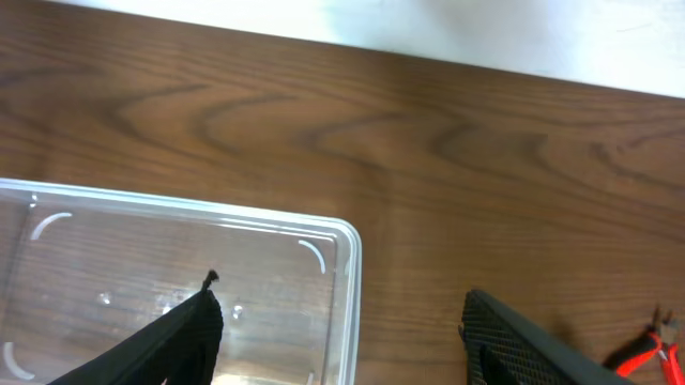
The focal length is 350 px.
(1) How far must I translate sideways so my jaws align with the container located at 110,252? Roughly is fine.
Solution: 216 millimetres to the left
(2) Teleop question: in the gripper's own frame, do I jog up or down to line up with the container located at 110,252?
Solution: down
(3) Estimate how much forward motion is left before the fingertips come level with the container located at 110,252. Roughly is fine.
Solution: around 197 millimetres
